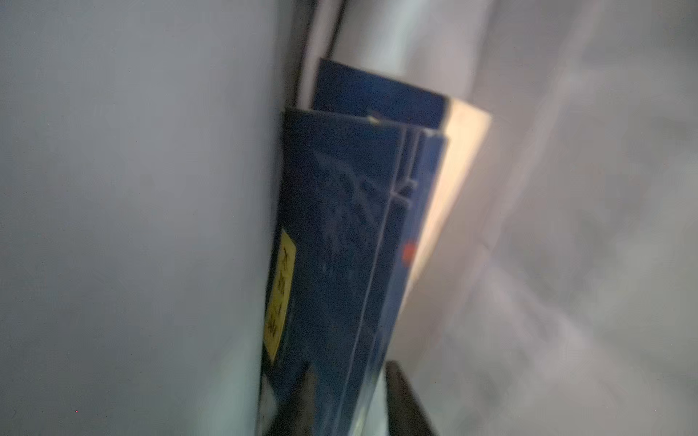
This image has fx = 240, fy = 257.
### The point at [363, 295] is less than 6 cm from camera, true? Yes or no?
No

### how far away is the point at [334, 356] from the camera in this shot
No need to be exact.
About 9 cm.

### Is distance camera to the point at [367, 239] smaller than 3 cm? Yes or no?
No

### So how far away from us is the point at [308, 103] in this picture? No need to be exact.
Maybe 10 cm.

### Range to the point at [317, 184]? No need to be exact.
Around 9 cm.

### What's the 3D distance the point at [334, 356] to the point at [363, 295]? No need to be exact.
~3 cm

